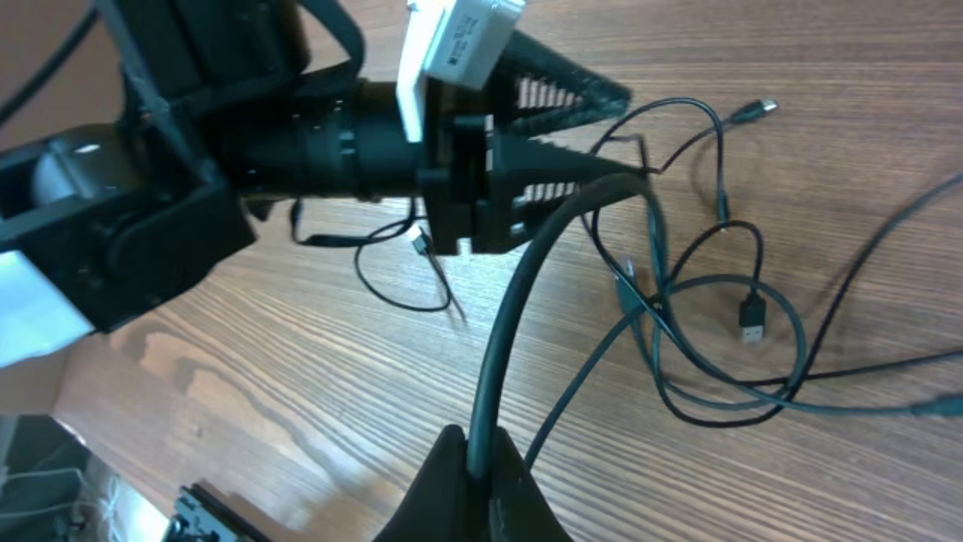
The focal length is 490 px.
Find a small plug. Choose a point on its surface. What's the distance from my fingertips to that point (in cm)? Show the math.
Where the fingertips would meet: at (475, 449), depth ≈ 9.5 cm
Small plug: at (754, 306), depth ≈ 31.0 cm
Forward = object depth - fingertip depth = 31.0 - 9.5 = 21.5 cm
Right of the fingertips ≈ 17.8 cm
Down from the fingertips ≈ -1.2 cm
Straight-line distance = sqrt(forward^2 + right^2 + down^2) = sqrt(21.5^2 + 17.8^2 + (-1.2)^2) = 27.9 cm
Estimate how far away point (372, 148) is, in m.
0.215
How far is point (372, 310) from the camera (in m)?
0.476
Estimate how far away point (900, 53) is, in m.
0.305
